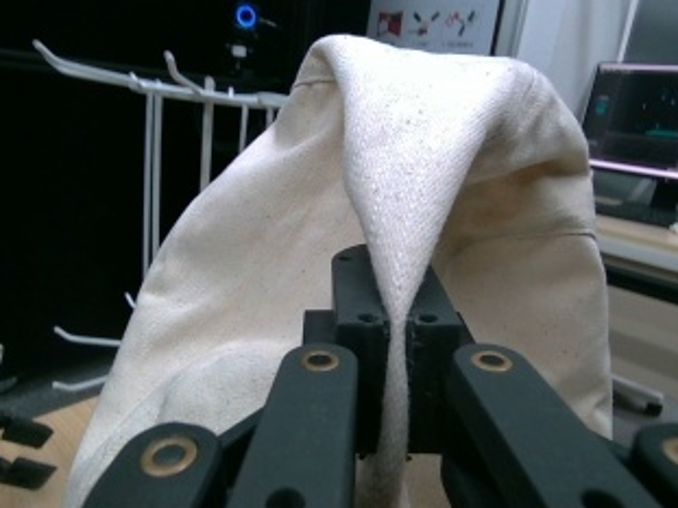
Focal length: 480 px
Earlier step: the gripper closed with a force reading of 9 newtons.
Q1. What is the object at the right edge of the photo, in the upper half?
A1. It is a monitor with a dark screen.

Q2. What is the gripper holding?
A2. It is holding a piece of cream-coloured fabric between its jaws.

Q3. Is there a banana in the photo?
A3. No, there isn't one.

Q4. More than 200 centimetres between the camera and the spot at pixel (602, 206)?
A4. no

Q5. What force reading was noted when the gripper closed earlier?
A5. 9 newtons

